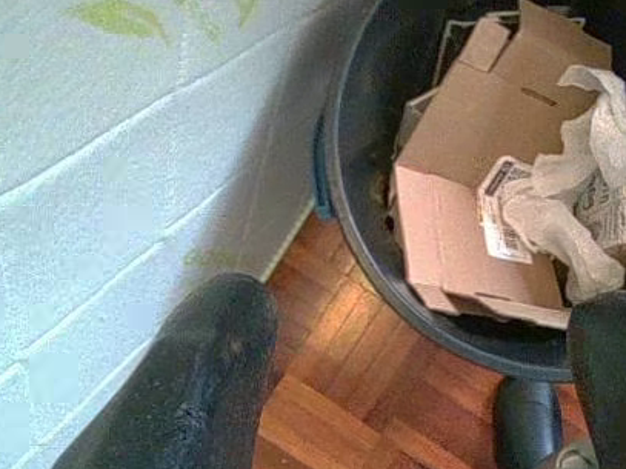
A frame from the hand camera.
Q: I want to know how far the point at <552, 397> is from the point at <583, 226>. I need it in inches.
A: 8.6 inches
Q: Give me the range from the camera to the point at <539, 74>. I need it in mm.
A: 465 millimeters
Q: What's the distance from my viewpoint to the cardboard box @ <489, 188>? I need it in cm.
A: 50.3 centimeters
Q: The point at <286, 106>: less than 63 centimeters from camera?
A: Yes
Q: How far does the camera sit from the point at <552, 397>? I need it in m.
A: 0.605 meters
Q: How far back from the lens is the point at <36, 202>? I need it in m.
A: 0.258 meters
